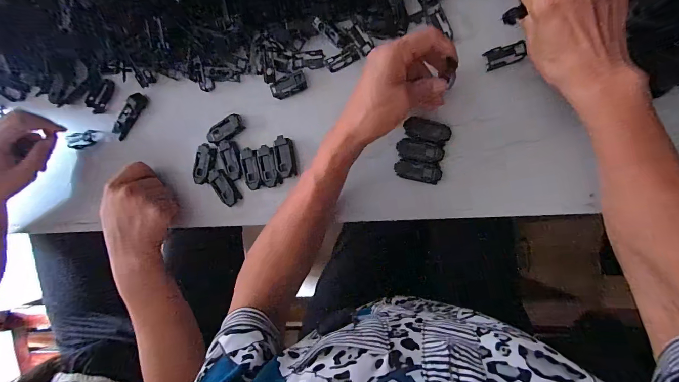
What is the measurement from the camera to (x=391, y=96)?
29.4 centimetres

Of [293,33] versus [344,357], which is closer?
[344,357]

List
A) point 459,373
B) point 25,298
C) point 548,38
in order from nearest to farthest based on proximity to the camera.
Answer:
1. point 459,373
2. point 548,38
3. point 25,298

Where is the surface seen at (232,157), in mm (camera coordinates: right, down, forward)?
(-133, -41, 403)

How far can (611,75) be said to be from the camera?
0.265 metres

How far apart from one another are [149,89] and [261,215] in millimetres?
226

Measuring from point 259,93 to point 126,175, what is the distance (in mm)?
178

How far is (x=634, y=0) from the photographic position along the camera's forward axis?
12.05 inches

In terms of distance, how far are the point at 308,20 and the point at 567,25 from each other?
249 millimetres

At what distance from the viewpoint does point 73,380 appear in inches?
19.97

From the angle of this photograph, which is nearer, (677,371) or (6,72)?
(677,371)

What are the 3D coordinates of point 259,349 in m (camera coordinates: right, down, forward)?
(-0.067, 0.132, 0.270)

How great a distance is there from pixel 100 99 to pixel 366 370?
47.9 cm

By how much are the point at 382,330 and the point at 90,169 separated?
18.50 inches

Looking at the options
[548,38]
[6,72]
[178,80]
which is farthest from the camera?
[6,72]

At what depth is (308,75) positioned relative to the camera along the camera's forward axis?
1.268ft

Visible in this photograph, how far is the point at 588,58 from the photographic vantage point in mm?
267

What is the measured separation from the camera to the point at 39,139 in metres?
0.435

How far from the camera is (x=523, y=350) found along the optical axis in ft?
0.791

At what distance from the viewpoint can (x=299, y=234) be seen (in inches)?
12.79

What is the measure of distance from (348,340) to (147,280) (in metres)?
0.271

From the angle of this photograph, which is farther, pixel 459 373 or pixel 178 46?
pixel 178 46

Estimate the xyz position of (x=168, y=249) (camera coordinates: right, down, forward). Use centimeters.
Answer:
(-20.8, 7.1, 39.5)
